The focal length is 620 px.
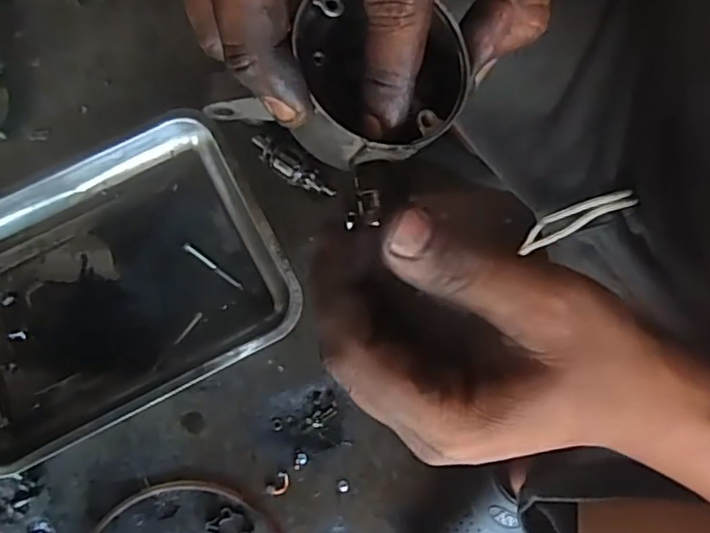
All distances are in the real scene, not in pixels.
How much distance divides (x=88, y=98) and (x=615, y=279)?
57.3cm

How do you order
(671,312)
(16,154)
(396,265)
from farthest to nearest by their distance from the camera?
(16,154) → (671,312) → (396,265)

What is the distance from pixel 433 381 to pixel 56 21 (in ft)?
2.19

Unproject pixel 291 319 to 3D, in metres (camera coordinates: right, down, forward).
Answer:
(-0.061, 0.051, 0.598)

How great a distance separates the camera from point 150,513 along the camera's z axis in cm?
59.3

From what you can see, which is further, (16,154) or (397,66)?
(16,154)

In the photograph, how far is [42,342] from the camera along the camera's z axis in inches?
24.33

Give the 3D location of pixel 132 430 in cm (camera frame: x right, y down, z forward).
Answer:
(-21.7, 16.0, 60.3)

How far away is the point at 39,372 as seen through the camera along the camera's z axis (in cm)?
60.9

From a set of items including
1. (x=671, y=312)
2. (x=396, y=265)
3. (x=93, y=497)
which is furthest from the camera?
(x=93, y=497)

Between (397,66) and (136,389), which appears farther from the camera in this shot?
(136,389)

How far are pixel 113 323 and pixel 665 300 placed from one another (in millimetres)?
505

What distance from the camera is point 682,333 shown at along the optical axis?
334 millimetres

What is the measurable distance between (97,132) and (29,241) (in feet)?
0.45

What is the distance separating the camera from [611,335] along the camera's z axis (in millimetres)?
194

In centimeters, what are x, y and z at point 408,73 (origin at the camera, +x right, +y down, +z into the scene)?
(1.6, -5.9, 19.1)

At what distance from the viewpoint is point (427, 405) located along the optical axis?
0.628ft

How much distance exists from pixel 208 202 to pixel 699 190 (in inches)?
18.31

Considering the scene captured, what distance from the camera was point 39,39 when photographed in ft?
2.21

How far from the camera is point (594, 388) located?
19.5 centimetres

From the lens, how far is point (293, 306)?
0.60 meters

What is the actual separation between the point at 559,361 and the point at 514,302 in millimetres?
23

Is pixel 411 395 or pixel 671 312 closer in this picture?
pixel 411 395
